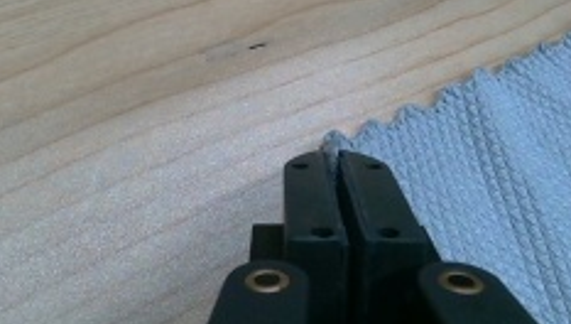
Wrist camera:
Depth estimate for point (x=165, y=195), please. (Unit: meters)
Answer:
0.110 m.
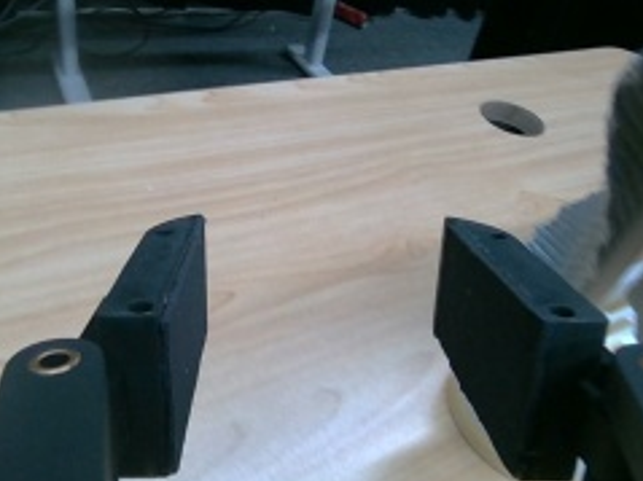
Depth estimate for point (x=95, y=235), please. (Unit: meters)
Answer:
0.272 m.
